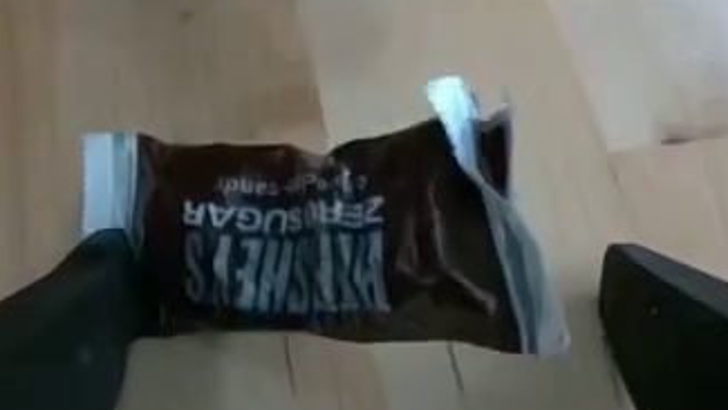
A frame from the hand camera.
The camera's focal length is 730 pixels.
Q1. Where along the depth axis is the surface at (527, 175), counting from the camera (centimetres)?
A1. 9.9 cm

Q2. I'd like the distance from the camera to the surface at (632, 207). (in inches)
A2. 3.9 in

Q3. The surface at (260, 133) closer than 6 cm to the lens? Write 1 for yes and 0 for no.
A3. 0

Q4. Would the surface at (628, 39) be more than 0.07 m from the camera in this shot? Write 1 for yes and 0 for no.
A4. 1

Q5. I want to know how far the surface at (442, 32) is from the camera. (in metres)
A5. 0.106 m

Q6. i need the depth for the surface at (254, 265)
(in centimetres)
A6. 8.1 cm

